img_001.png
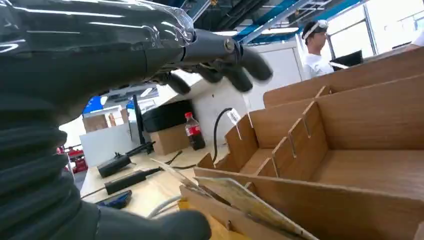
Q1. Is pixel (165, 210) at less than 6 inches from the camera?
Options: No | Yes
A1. No

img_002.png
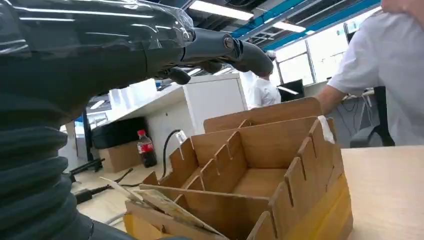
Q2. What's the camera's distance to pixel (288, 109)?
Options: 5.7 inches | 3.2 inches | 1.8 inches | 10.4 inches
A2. 10.4 inches

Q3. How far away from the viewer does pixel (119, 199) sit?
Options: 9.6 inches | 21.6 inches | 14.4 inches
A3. 21.6 inches

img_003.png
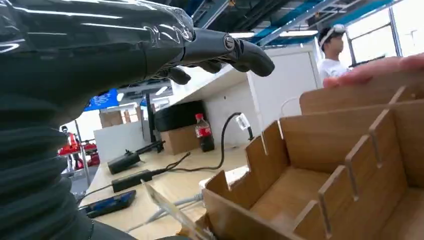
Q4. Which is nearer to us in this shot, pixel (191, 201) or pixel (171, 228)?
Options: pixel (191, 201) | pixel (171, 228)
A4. pixel (171, 228)

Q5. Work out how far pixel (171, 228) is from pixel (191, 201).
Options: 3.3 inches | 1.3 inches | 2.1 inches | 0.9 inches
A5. 3.3 inches

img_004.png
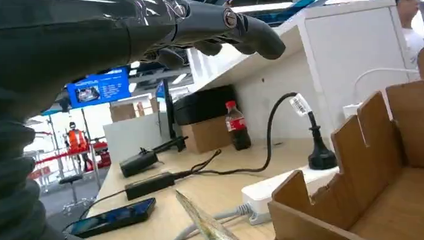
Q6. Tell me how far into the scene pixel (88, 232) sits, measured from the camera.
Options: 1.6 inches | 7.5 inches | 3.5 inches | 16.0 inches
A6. 16.0 inches

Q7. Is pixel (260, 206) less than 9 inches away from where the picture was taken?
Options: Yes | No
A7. No

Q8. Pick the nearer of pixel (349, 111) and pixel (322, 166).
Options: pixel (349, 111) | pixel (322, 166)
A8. pixel (322, 166)

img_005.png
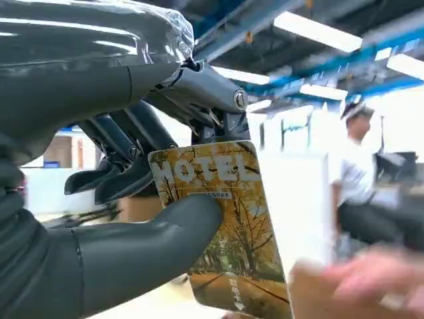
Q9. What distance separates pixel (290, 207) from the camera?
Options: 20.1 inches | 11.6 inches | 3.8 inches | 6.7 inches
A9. 20.1 inches

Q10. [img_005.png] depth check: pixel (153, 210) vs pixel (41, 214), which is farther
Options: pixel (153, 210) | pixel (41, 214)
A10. pixel (41, 214)

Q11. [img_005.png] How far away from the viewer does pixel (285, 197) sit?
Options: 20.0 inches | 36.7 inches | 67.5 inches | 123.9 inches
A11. 20.0 inches

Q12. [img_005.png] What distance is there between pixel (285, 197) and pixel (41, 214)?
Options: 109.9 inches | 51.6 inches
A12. 51.6 inches

